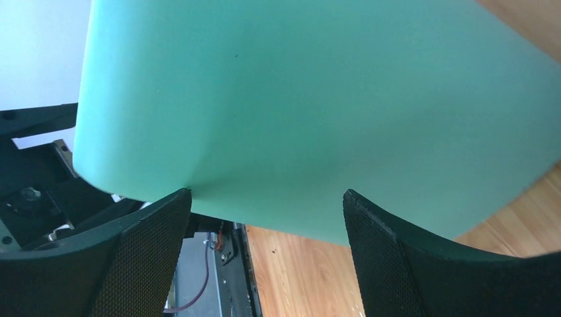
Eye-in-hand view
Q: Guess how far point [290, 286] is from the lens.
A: That's 42.9 centimetres.
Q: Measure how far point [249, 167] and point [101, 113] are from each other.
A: About 7.6 centimetres, straight-line.
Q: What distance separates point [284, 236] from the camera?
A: It's 45.9 centimetres away.
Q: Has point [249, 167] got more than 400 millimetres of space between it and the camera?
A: no
